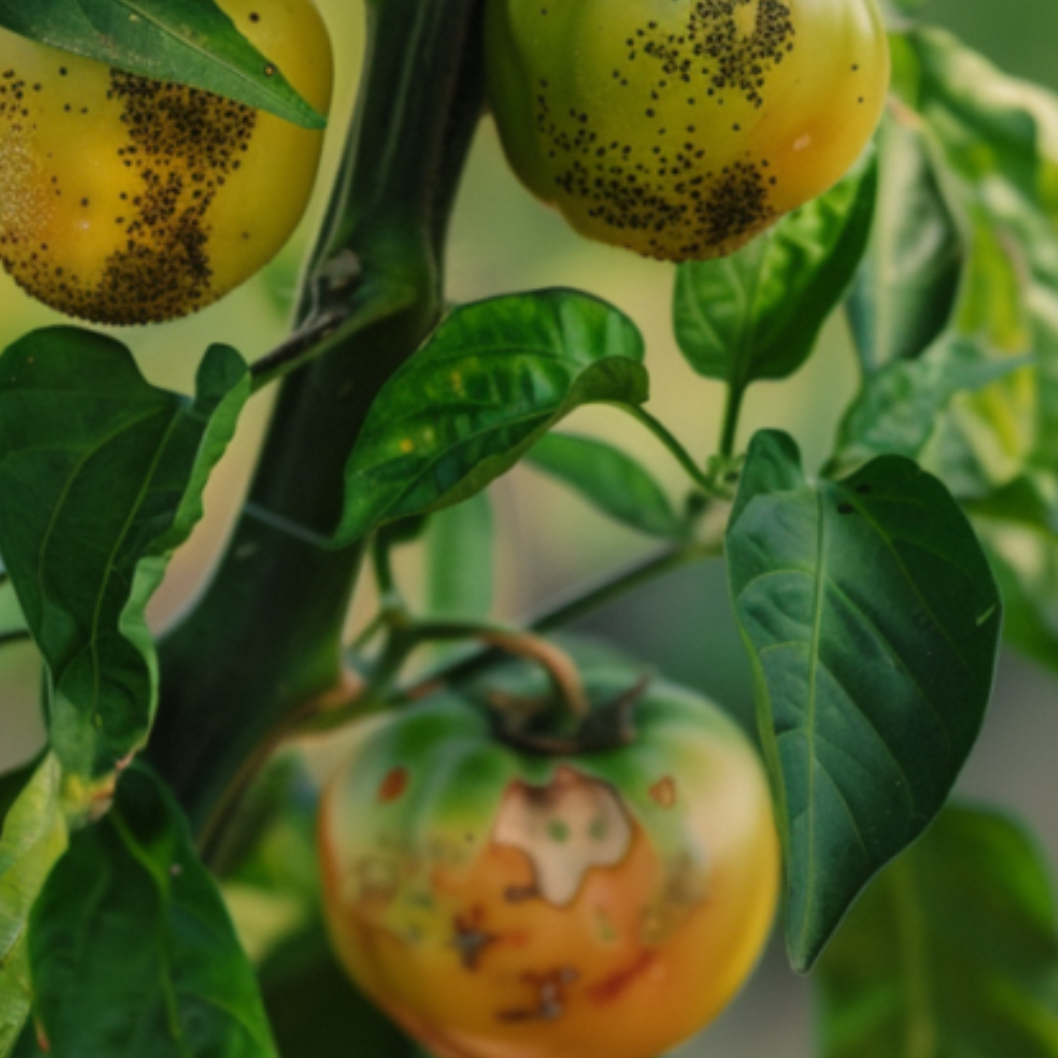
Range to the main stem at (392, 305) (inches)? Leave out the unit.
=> 17.7
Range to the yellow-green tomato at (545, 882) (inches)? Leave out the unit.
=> 19.3
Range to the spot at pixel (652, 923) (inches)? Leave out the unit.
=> 19.4
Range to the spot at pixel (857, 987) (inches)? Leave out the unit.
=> 24.9
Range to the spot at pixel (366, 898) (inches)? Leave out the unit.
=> 19.7
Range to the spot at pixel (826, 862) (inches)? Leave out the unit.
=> 15.2
